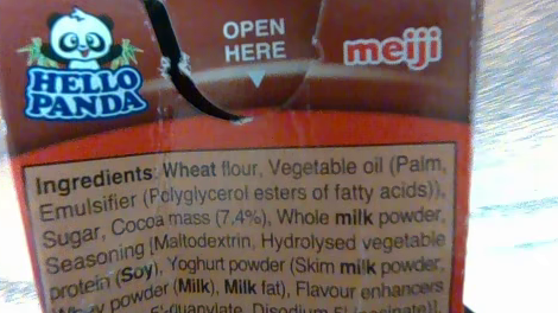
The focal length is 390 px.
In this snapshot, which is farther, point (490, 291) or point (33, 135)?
point (490, 291)

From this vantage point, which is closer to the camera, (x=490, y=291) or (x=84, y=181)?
(x=84, y=181)

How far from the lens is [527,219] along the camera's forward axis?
0.11 meters

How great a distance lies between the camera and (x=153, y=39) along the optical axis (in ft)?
0.17

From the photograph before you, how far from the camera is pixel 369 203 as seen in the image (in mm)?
56

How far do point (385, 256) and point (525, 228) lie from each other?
0.07 m

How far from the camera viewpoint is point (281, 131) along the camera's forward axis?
0.177 feet

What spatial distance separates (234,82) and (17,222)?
0.11m

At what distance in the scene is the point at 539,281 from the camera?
11.1 centimetres

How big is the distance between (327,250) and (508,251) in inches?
3.11

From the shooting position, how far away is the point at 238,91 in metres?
0.05

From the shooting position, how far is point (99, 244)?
55 mm

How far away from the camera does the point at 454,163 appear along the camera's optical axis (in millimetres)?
55

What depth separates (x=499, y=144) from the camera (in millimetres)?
103

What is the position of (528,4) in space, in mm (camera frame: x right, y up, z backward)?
(62, 38, -94)

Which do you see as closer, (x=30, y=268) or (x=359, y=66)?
(x=359, y=66)

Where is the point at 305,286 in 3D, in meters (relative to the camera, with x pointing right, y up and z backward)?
(0.004, -0.019, -0.058)

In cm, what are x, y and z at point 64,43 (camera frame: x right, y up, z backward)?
(-2.8, 1.5, -4.9)

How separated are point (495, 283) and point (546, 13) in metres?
0.07

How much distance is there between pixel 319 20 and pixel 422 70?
0.051 ft

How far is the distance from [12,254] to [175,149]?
10.4 cm
